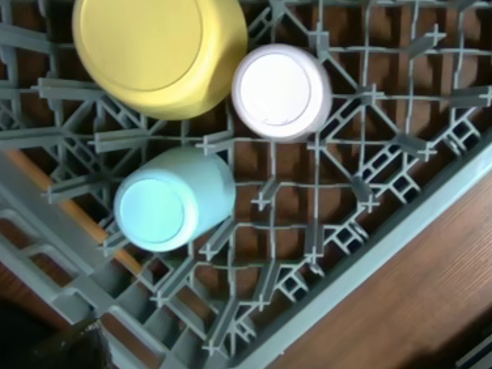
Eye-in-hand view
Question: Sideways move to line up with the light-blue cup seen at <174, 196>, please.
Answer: 9 cm left, roughly.

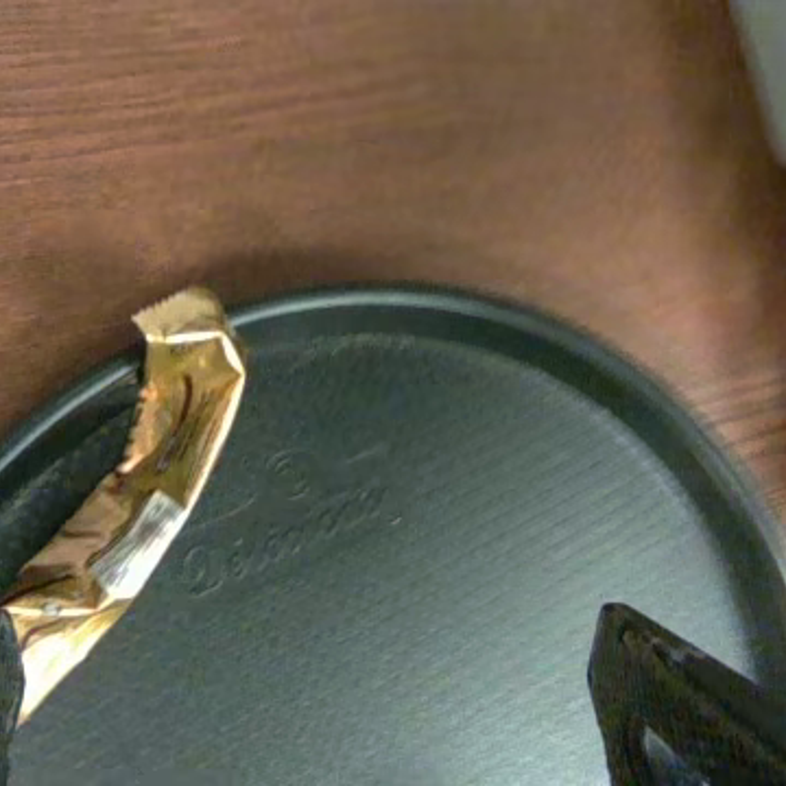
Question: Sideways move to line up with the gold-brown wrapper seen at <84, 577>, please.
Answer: 6 cm left, roughly.

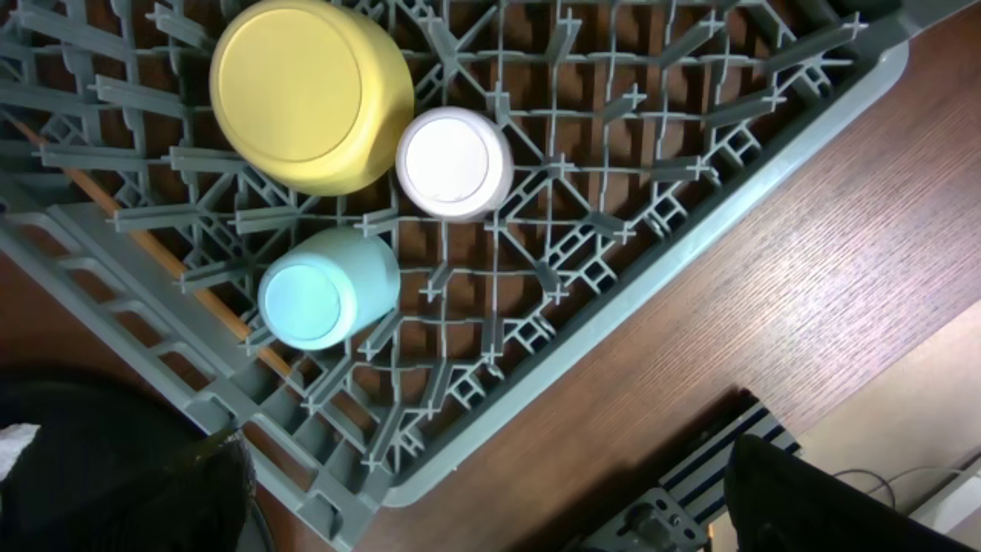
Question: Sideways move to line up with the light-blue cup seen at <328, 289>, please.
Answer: 9 cm left, roughly.

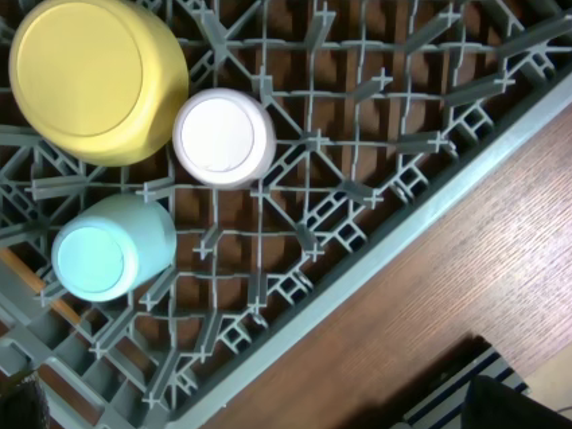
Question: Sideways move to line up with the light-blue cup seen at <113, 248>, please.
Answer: 9 cm left, roughly.

